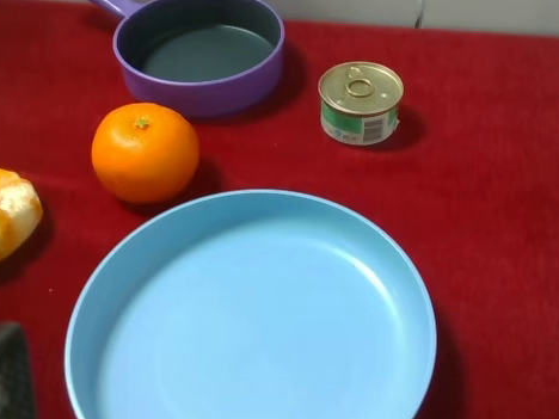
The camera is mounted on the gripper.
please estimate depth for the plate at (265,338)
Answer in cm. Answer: Looks like 41.0 cm.
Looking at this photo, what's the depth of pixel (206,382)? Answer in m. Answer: It's 0.394 m away.
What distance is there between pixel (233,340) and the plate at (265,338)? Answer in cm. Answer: They're about 1.8 cm apart.
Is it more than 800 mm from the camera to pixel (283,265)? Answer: No
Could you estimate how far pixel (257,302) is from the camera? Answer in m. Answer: The depth is 0.426 m.
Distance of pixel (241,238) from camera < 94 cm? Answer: Yes
